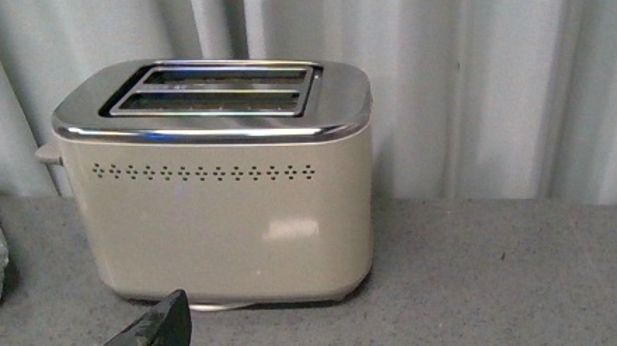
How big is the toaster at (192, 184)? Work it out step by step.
Real size ≈ 23.7 cm
Edges: (72, 184), (370, 184)
Size in pixels = 370 - 72 = 298 px
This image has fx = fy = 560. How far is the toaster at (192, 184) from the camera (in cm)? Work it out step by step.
Depth = focal length * real size / size in pixels = 560 * 23.7 / 298 = 44.5 cm
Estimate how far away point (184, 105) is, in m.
0.446
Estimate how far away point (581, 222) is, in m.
0.627
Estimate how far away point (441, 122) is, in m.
0.666
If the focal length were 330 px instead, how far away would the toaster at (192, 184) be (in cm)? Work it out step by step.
Depth = focal length * real size / size in pixels = 330 * 23.7 / 298 = 26.2 cm
